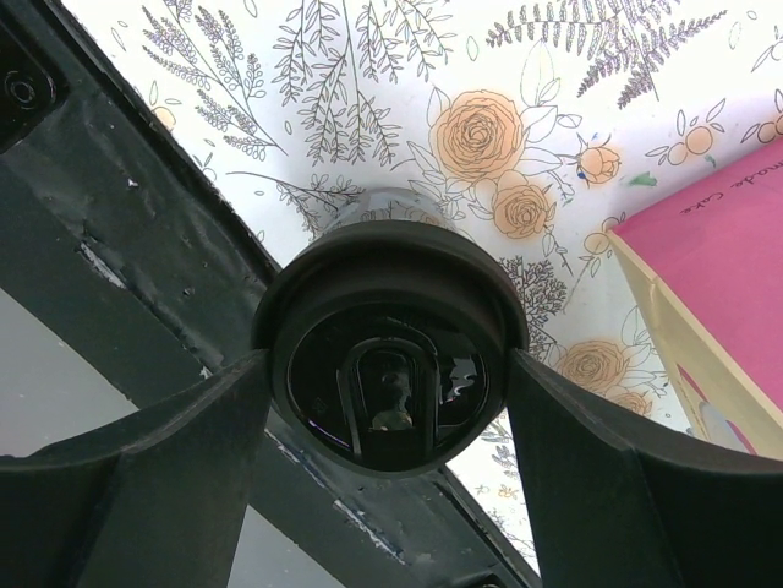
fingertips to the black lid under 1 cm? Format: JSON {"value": false}
